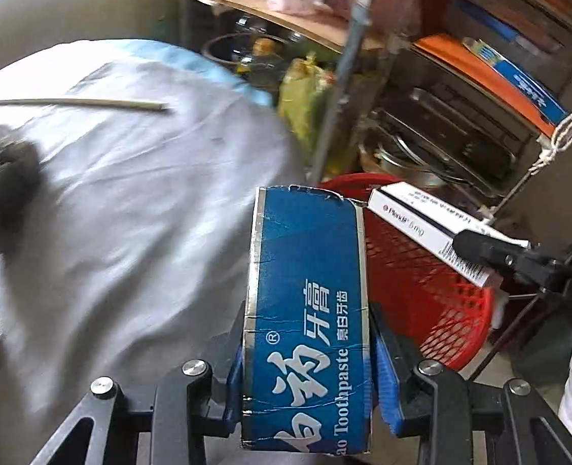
Input: How far off is the thin stick at pixel x=65, y=101 from whoever took this picture?
Output: 29.7 cm
Input: In this picture, how far from the camera is pixel x=380, y=150?
Output: 66.2 cm
Input: I'd like the distance from the camera to the blue toothpaste box at pixel x=306, y=313.
Output: 9.0 cm
Input: What is the range offset of pixel x=213, y=29 behind the grey cloth at pixel x=131, y=196?
Output: 73.3 cm
